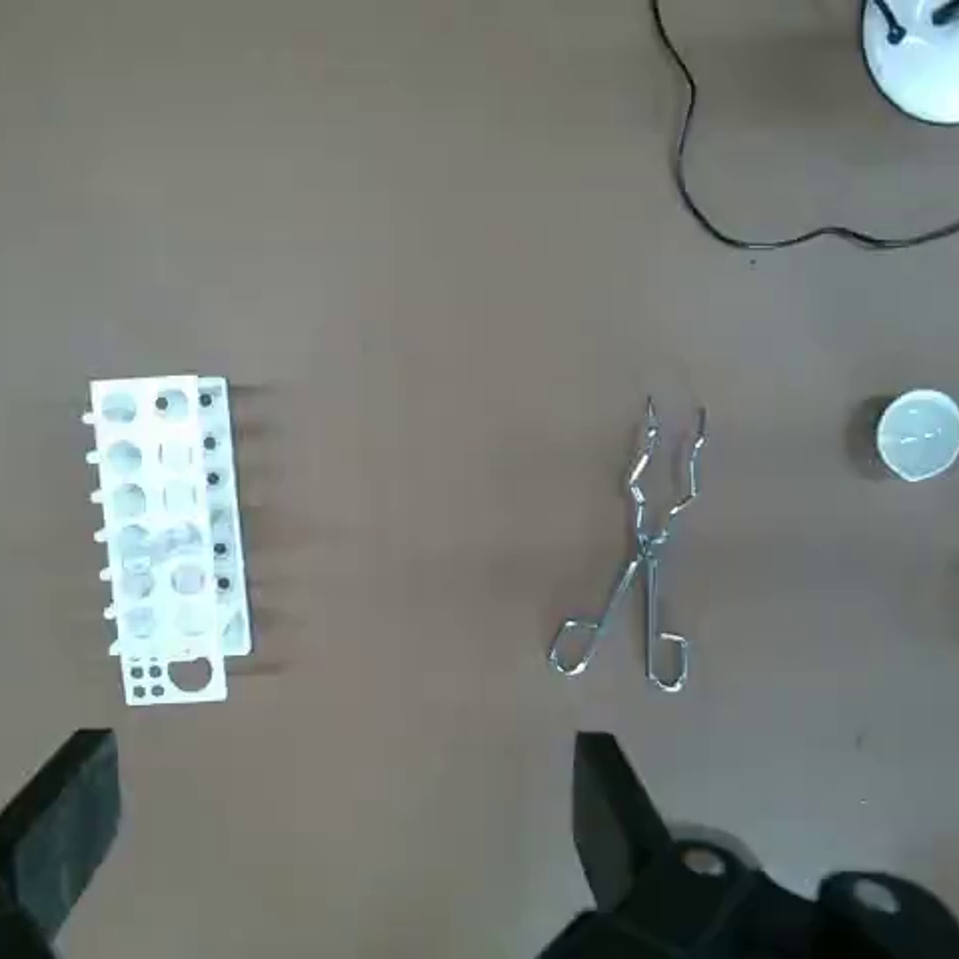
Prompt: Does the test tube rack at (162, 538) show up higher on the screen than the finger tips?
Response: Yes.

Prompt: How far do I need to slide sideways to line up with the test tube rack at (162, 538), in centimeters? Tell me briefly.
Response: Around 15.1 cm to the left.

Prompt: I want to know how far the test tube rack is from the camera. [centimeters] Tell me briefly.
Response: The depth is 51.6 cm.

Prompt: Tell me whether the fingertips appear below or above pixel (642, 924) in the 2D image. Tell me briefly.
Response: The fingertips appear above pixel (642, 924) in the 2D image.

